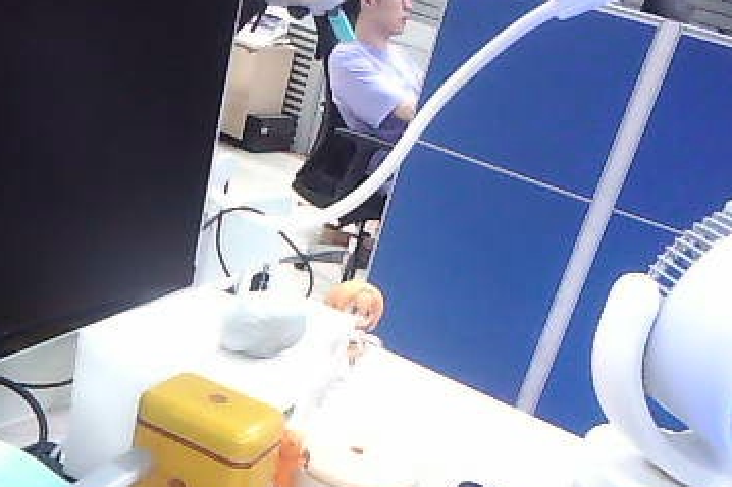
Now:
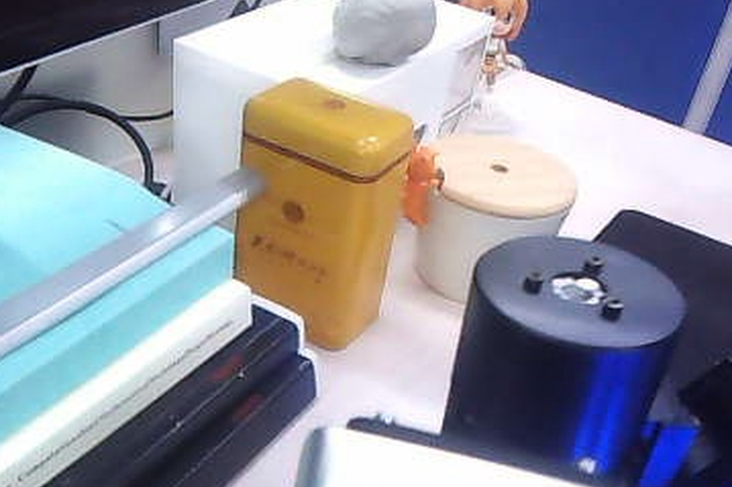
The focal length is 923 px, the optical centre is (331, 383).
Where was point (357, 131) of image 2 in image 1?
[237, 424]
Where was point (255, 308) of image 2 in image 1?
out of view
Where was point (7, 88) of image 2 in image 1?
out of view
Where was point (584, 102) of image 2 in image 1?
[432, 381]
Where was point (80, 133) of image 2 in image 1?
out of view
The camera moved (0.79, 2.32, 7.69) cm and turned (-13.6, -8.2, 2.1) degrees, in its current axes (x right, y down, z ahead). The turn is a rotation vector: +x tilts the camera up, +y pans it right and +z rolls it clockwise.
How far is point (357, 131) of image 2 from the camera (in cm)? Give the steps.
Same point in image 1: (237, 424)
Lens distortion: small
Corrected for the turn = (237, 424) rotated by (13.6, 8.2, -2.1) degrees = (367, 204)
Disparity in y = 204 − 131 = 73 px
Pixels from centre = 204 − 383 = -179 px
Depth = (focal length × move down − pixels from centre × move ahead) ÷ disparity = (923 × 2.32 − (-179) × 7.69) ÷ 73 = (2141.36 − (-1376.51)) ÷ 73 = 3517.87 ÷ 73 = 48.2 cm
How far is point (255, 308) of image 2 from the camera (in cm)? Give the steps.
Same point in image 1: out of view, so can't triangulate
Depth ≈ 48.9 cm
